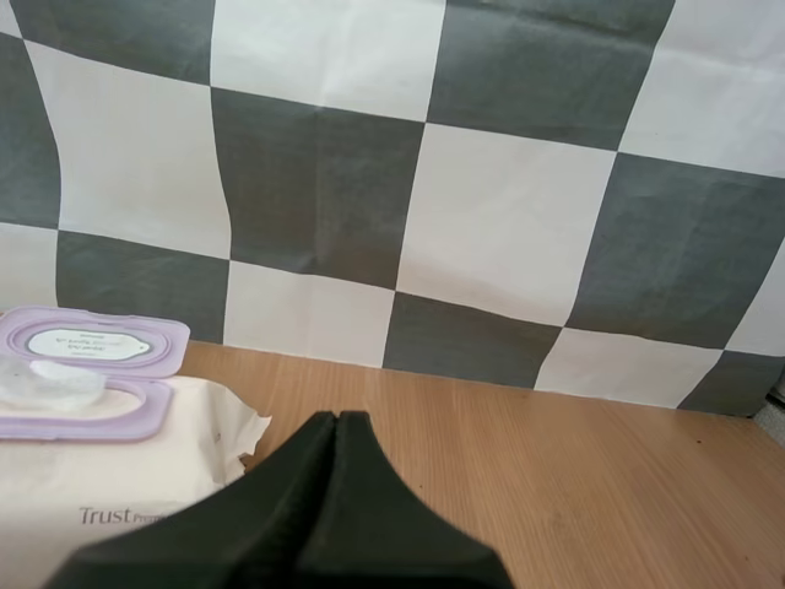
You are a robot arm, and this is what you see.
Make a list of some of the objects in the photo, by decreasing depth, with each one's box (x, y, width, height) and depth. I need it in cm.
1. black and white checkered sheet: [0, 0, 785, 415], 38.7 cm
2. white wet wipes pack: [0, 377, 270, 212], 19.7 cm

